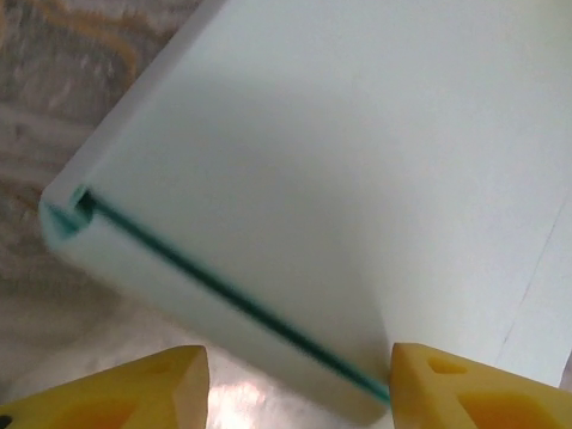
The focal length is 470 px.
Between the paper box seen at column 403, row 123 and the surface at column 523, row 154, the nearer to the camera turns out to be the paper box seen at column 403, row 123.
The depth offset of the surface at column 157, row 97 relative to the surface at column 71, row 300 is -0.034 m.
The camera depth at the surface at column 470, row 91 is 0.102 m.
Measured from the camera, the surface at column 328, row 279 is 0.086 m away.
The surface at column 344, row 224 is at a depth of 0.087 m.
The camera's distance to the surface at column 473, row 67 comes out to 0.102 m.
